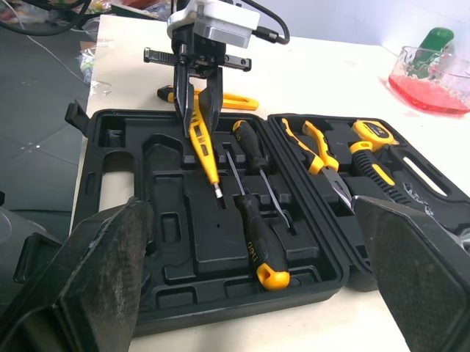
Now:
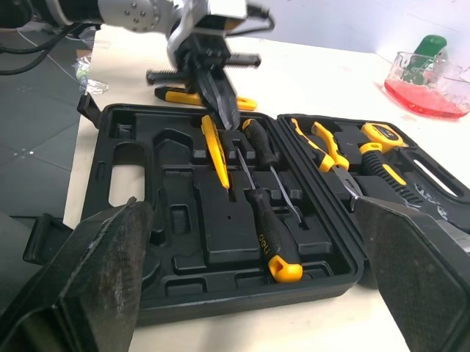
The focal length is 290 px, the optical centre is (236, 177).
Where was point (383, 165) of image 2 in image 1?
[373, 165]
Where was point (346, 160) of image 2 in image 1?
[335, 160]
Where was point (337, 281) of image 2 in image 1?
[323, 288]
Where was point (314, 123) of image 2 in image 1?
[305, 122]
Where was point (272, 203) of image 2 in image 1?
[262, 208]
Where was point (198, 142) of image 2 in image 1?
[188, 147]
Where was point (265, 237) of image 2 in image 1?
[253, 244]
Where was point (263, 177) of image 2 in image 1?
[252, 181]
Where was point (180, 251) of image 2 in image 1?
[170, 260]
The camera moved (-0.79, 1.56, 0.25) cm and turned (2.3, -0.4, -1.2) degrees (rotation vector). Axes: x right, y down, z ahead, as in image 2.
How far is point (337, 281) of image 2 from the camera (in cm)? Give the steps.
Match in image 1: (323, 288)
Lens distortion: small
Without the rotation = (323, 288) rotated by (-2.3, 0.4, 1.2) degrees = (324, 304)
Parallax in y = 304 - 281 = 23 px
Pixels from centre = 304 - 177 = 127 px
Depth = (focal length * move down - pixels from centre * move ahead) / parallax = (290 * 1.56 - 127 * 0.25) / 23 = (452.4 - 31.75) / 23 = 420.65 / 23 = 18.3 cm
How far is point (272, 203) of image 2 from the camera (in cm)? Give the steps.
Match in image 1: (262, 208)
Lens distortion: small
Without the rotation = (262, 208) rotated by (-2.3, 0.4, 1.2) degrees = (263, 220)
Parallax in y = 220 - 203 = 17 px
Pixels from centre = 220 - 177 = 43 px
Depth = (focal length * move down - pixels from centre * move ahead) / parallax = (290 * 1.56 - 43 * 0.25) / 17 = (452.4 - 10.75) / 17 = 441.65 / 17 = 26.0 cm
